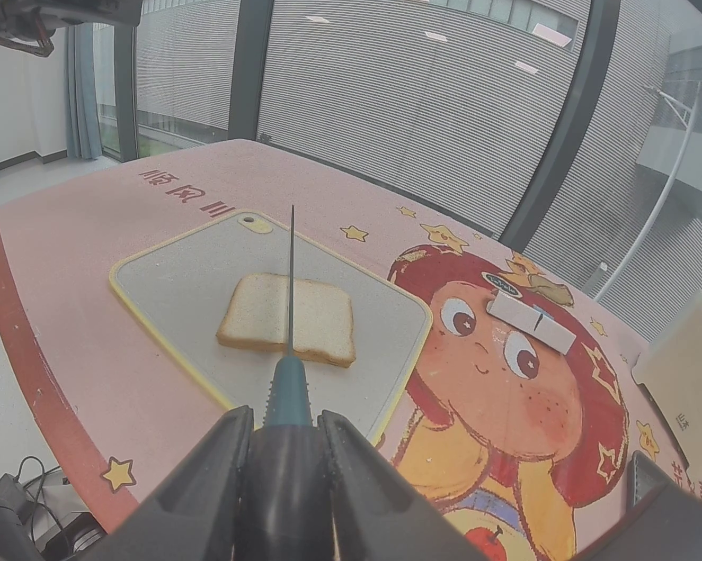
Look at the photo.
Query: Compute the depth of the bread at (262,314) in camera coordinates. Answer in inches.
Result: Around 8 in.
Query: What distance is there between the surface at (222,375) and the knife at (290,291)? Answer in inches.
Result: Around 3 in.
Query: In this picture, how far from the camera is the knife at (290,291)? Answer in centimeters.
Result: It's about 22 cm away.
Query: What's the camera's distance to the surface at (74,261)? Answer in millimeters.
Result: About 177 mm.
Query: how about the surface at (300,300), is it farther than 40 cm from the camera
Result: no
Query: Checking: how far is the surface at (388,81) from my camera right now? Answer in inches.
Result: About 41 in.
